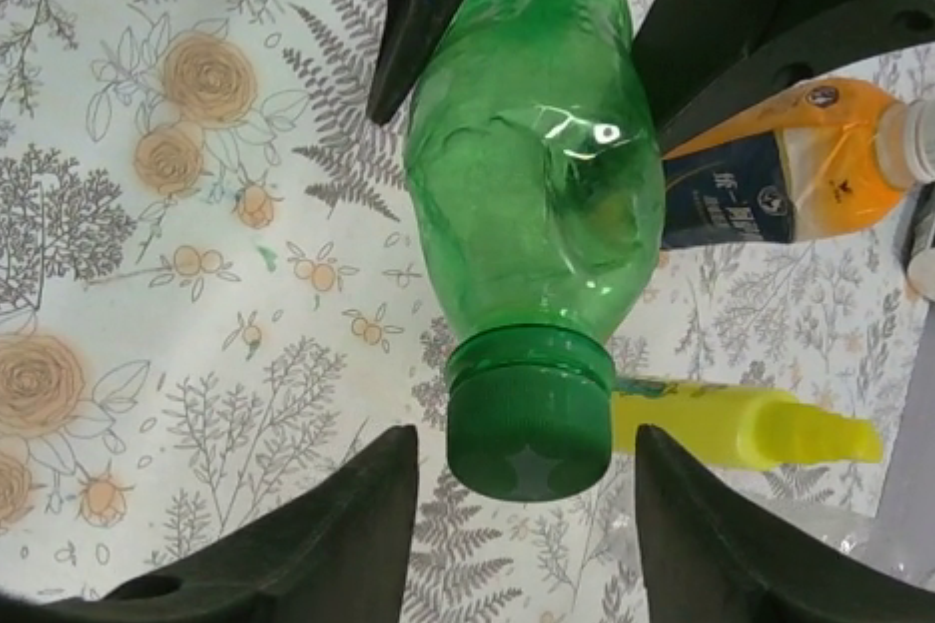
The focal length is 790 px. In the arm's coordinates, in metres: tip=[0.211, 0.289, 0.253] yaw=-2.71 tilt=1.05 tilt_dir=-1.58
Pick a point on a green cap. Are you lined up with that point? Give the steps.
Green cap: at (532, 432)
Going straight down, the gripper lands at: (524, 445)
Offset right in the picture ≈ -0.009 m
Offset up in the picture ≈ 0.004 m
Picture right, in the arm's axes = (cos(yaw), sin(yaw)) = (cos(-2.71), sin(-2.71)) = (-0.908, -0.418)
Picture up, in the arm's axes = (-sin(yaw), cos(yaw)) = (0.418, -0.908)
Move = offset right * picture right + offset up * picture up = -0.009 * (-0.908, -0.418) + 0.004 * (0.418, -0.908) = (0.010, 0.000) m
New position = tip + move = (0.211, 0.289) + (0.010, 0.000) = (0.221, 0.289) m
Distance to move = sqrt(0.010^2 + 0.000^2) = 0.010 m
Lined up (within 0.02 m)? 0.010 < 0.02, so yes
